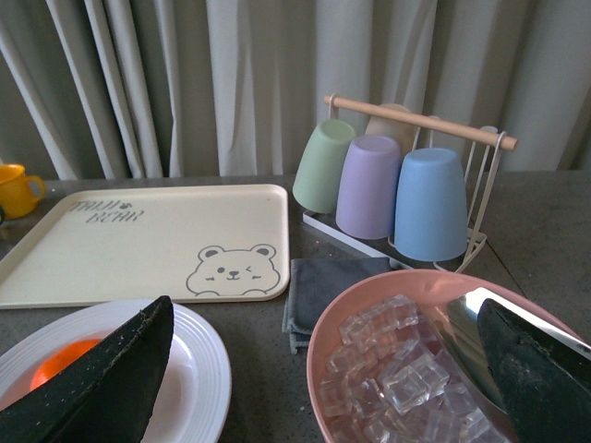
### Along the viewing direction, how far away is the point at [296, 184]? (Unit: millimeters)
Estimated at 499 mm.

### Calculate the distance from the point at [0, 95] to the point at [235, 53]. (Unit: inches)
Roughly 16.4 in in a straight line.

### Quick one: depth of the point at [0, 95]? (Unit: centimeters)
It's roughly 62.0 cm from the lens.

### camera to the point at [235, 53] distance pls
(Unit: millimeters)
Looks like 554 mm.

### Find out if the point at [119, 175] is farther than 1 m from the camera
nope

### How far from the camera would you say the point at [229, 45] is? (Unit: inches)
About 21.5 in from the camera.

